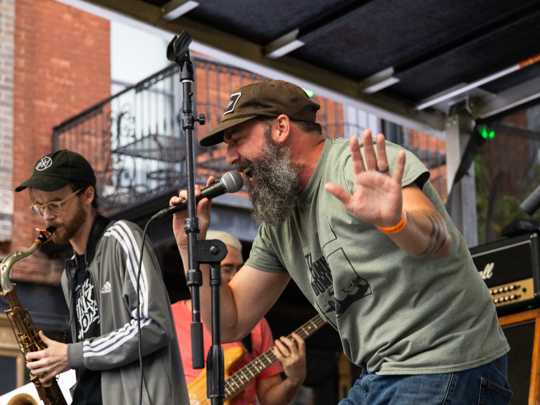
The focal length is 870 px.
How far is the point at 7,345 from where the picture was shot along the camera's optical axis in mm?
9375

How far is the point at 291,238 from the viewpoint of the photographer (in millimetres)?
2800

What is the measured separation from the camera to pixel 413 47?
17.1 feet

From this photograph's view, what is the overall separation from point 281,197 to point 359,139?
1.00ft

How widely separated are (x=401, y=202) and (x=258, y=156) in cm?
69

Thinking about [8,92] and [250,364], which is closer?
[250,364]

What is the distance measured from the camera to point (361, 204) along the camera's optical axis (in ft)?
7.24

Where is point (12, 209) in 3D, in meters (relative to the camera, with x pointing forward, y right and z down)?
(9.68, -2.90, 0.08)

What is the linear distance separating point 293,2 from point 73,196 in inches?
67.8

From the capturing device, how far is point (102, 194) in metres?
10.1

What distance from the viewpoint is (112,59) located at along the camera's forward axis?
11.7 metres

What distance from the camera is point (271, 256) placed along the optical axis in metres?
2.95

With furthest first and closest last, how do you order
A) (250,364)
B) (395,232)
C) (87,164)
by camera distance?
(250,364) → (87,164) → (395,232)

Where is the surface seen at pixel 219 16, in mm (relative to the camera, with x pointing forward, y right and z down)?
(4795, -279, -1031)

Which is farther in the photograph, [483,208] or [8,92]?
[8,92]

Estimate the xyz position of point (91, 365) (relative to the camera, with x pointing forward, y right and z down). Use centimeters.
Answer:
(327, -68, 62)

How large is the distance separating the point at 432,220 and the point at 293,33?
2.91 metres

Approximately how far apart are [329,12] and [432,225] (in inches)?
111

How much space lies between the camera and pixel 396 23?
4949 mm

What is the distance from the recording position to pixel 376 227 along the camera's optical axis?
2334 mm

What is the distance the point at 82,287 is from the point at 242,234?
577cm

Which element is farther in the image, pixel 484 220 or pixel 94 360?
pixel 484 220

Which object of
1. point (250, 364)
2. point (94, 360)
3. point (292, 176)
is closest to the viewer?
point (292, 176)
